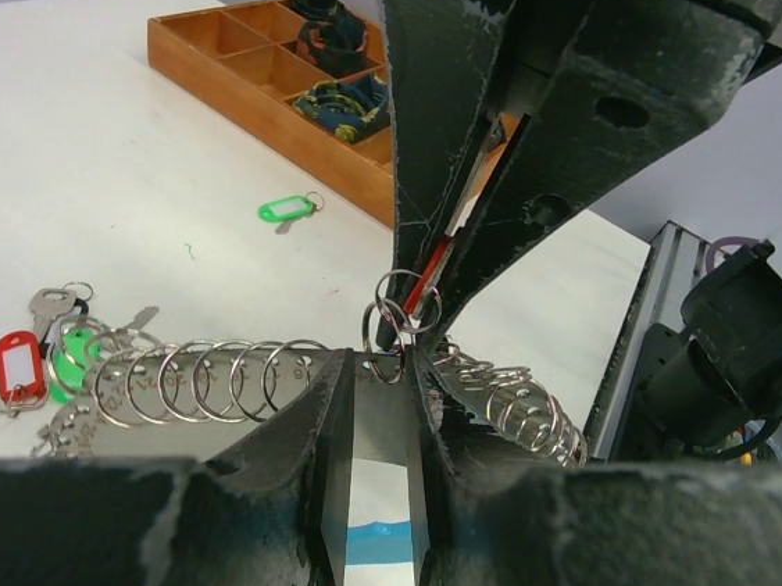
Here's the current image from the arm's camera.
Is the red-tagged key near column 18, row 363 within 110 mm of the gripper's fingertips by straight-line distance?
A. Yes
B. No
B

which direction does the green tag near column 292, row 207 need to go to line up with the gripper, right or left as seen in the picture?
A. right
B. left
A

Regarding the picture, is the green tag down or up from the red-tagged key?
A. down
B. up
B

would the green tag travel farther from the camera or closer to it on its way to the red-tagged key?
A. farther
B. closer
B

